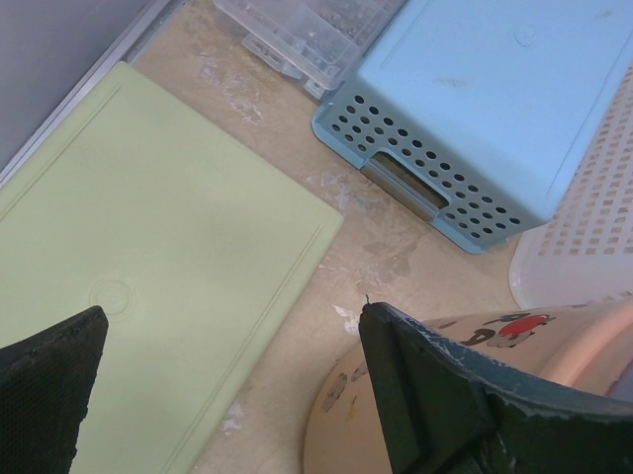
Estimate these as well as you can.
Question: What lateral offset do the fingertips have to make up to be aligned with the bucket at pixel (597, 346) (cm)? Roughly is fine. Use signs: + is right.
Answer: 11

